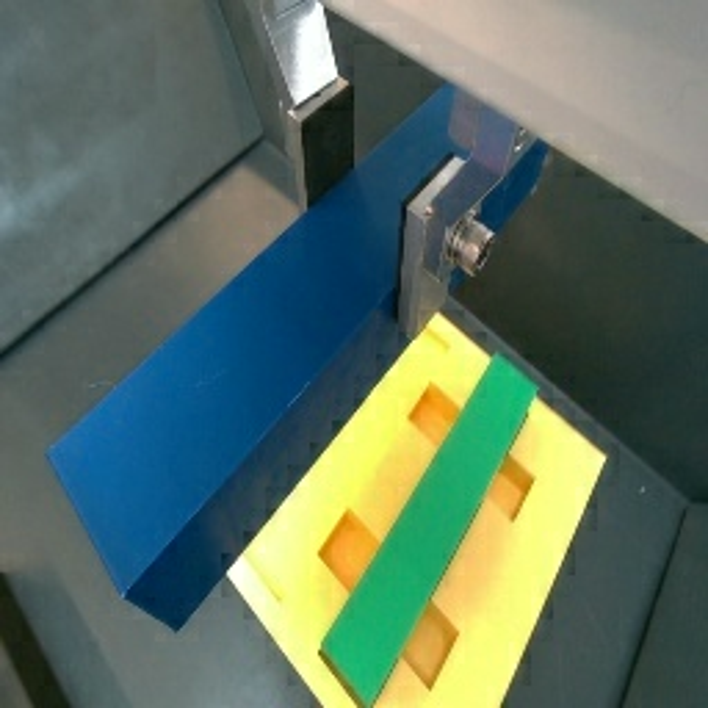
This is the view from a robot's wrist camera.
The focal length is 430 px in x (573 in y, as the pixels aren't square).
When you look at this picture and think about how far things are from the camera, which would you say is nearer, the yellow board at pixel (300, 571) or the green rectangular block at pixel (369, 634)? Pretty sure it's the green rectangular block.
